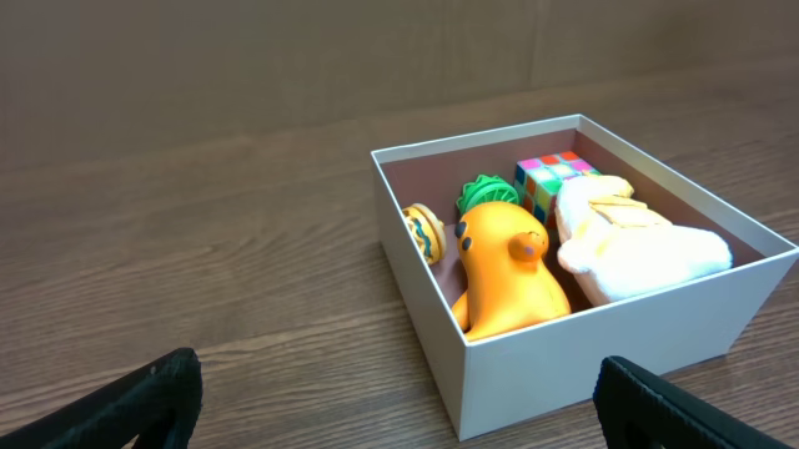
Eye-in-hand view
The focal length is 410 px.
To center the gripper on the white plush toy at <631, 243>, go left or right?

right

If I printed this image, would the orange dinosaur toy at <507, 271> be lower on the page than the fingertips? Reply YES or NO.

NO

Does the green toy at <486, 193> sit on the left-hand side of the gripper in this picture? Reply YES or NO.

NO

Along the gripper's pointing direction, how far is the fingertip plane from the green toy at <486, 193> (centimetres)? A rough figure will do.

25 centimetres

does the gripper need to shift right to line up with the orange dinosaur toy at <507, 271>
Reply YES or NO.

YES

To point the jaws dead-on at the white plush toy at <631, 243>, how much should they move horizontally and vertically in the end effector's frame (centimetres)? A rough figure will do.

right by 14 centimetres, then down by 4 centimetres

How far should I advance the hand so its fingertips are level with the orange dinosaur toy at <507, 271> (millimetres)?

140 millimetres

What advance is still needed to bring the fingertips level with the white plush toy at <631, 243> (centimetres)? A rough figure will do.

14 centimetres

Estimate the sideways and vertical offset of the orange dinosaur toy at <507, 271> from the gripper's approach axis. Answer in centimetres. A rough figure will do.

right by 7 centimetres, then down by 6 centimetres

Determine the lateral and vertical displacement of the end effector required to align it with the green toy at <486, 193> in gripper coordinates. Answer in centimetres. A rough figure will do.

right by 7 centimetres, then down by 5 centimetres

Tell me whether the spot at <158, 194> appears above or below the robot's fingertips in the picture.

above

